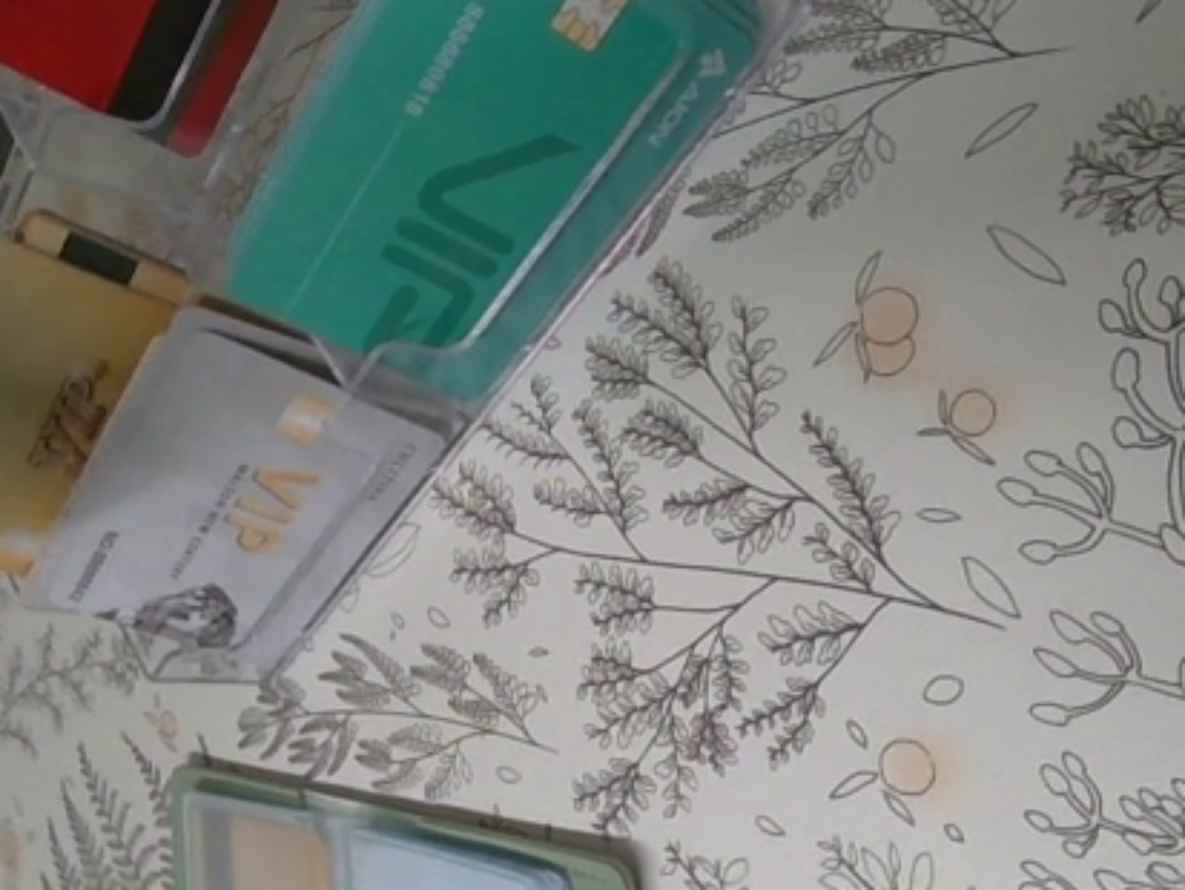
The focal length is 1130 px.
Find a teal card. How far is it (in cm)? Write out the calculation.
Location: (526, 73)
Edges: (343, 47), (636, 211)
Size in the image = sqrt((636 - 343)^2 + (211 - 47)^2) = 336 px
Real size: about 5.7 cm
Depth = focal length * real size / size in the image = 1130 * 5.7 / 336 = 19.2 cm
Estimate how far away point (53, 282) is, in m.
0.204
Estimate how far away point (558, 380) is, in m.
0.216
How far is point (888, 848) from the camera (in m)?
0.176
